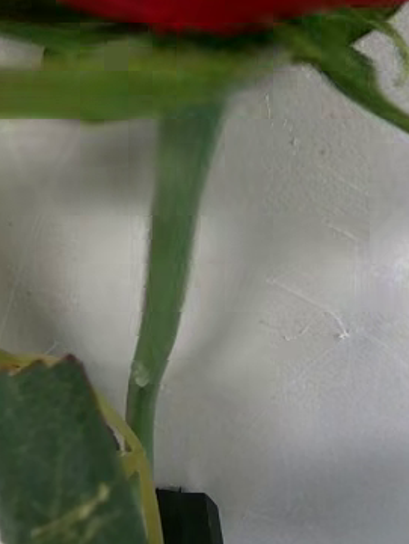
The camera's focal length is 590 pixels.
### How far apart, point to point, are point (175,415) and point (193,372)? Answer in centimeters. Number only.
0.8

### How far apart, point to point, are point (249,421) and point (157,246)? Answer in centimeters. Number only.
3.5

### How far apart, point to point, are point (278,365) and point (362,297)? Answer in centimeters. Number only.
1.8

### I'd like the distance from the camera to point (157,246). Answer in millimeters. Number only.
98

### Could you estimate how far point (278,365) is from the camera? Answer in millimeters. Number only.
104

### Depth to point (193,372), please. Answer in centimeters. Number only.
10.4

